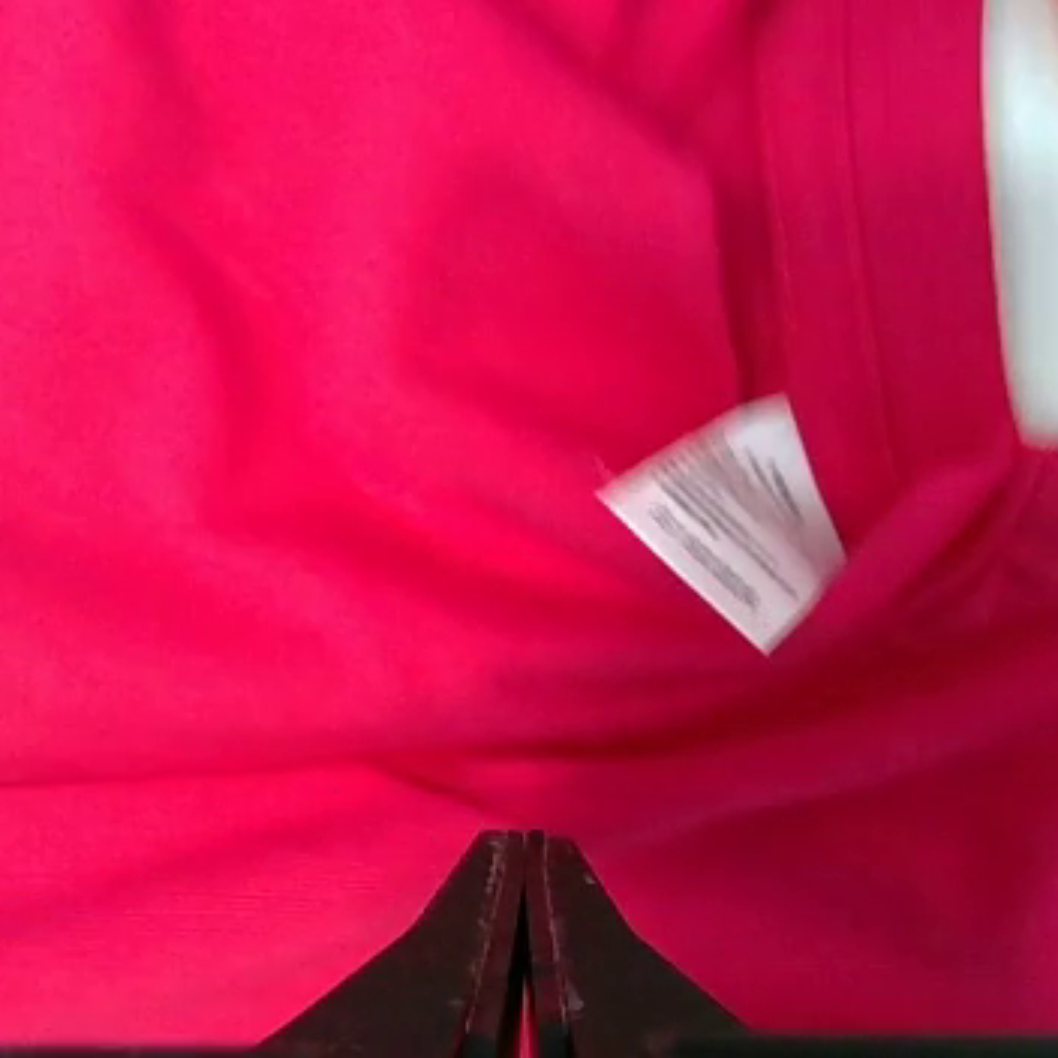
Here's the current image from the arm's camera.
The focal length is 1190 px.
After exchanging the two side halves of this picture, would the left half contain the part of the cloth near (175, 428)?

no

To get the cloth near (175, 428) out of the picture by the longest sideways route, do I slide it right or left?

right

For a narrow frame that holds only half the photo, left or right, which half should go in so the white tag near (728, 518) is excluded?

left

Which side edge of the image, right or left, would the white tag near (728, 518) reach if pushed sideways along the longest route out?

left

